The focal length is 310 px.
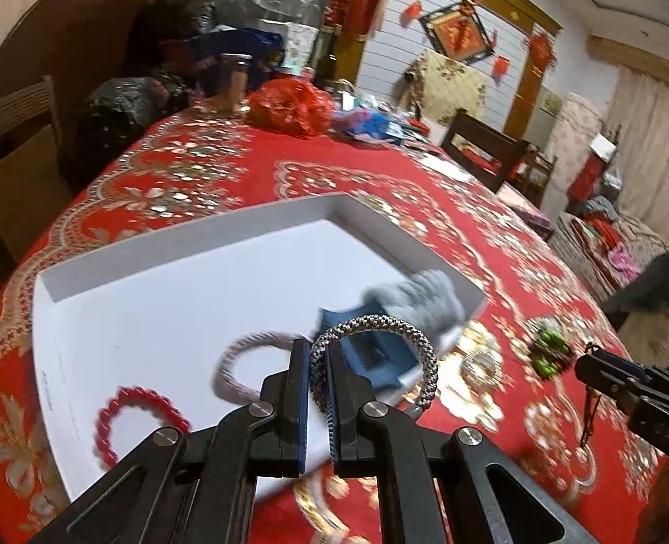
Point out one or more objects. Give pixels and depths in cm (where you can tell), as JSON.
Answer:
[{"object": "grey fluffy scrunchie", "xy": [423, 294], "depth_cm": 23.5}, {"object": "red bead bracelet", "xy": [138, 395]}, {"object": "pale braided bracelet", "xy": [238, 351]}, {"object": "white tray", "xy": [188, 231], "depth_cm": 24.8}, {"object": "grey braided bracelet", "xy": [410, 339]}, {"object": "coiled hair tie", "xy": [482, 366]}]

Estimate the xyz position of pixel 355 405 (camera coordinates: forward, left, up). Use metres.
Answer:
(0.084, -0.006, -0.039)

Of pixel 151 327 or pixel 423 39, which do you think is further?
pixel 423 39

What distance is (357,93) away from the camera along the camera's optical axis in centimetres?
98.1

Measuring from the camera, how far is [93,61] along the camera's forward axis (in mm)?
650

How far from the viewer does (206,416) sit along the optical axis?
15.7 cm

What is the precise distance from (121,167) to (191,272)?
30.3 cm

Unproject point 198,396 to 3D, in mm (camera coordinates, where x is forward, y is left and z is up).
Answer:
(165, 83, -77)

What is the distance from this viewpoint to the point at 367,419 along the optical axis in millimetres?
75

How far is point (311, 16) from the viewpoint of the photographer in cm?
146.6

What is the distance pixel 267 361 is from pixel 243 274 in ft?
0.304

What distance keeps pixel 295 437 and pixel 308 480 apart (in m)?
0.105

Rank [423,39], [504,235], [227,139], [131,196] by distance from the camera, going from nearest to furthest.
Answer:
1. [131,196]
2. [504,235]
3. [227,139]
4. [423,39]

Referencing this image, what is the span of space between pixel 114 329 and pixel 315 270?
18.5 centimetres

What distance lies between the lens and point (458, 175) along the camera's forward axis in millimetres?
740

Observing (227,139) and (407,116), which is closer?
(227,139)

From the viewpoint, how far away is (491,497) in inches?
1.80

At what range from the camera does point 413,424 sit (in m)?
0.072
